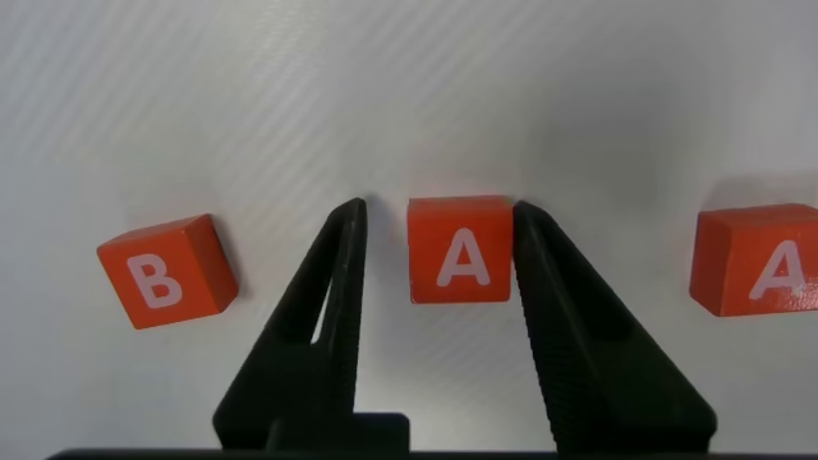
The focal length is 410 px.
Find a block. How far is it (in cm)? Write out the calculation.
Location: (462, 249)
Edge pixels: (460, 197), (460, 302)
Size in pixels = 302 - 197 = 105 px
Physical size ≈ 3.1 cm
Depth = focal length * physical size / size in pixels = 410 * 3.1 / 105 = 12.1 cm
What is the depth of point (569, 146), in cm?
12.1
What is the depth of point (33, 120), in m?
0.124
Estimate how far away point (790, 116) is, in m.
0.116
